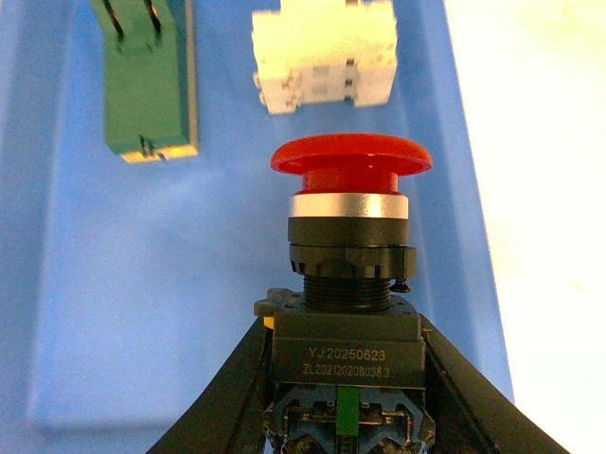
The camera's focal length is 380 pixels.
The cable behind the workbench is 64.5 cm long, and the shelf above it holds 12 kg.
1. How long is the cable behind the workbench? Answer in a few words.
64.5 cm
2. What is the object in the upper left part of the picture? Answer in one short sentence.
It is a green block with a cream-coloured edge.
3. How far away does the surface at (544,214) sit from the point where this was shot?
Roughly 211mm.
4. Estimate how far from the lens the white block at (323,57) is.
196mm from the camera.
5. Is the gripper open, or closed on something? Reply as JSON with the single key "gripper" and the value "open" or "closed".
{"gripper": "closed"}
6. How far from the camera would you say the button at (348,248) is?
Around 78mm.
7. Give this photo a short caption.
Red-capped black part above a blue tray
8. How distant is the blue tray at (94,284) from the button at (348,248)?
I get 185mm.
